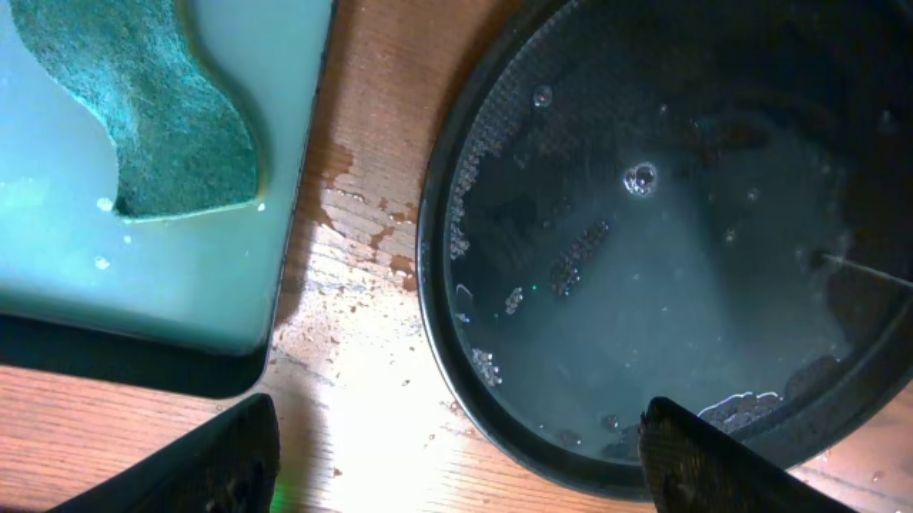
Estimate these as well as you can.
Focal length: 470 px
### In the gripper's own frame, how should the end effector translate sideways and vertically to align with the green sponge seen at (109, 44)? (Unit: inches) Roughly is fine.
Left 6 inches / up 3 inches

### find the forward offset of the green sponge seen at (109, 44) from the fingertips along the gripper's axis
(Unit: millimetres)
146 millimetres

